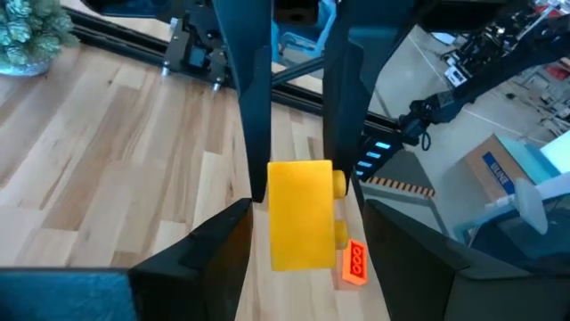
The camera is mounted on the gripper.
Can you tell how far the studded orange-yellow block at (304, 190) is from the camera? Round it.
about 9 centimetres
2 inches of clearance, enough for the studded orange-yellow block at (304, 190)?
yep
